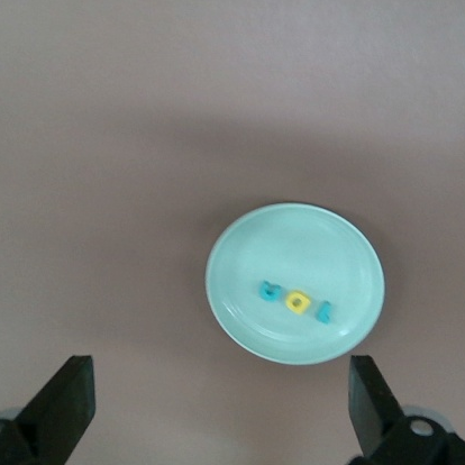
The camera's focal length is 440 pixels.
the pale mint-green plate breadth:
19.7 cm
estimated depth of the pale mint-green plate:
49.5 cm
